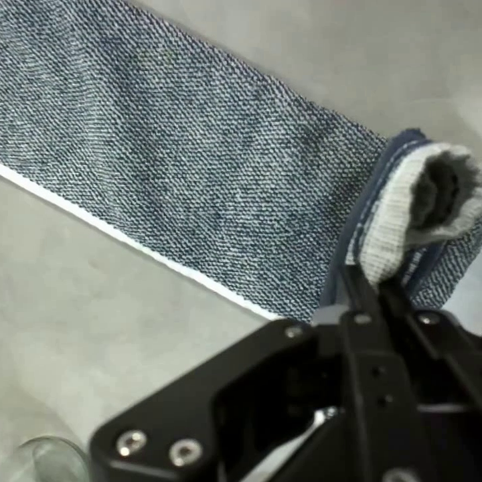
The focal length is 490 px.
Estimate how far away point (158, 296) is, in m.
0.387
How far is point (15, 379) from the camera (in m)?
0.441
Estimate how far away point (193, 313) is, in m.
0.383
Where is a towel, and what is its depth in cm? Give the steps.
Pixel: (74, 94)
Edge pixels: (120, 239), (206, 43)
Span in the image = √((206 − 120)² + (239 − 43)²) = 214 px
Physical span ≈ 16.0 cm
Depth = focal length × physical span / span in the image = 490 × 16.0 / 214 = 36.6 cm
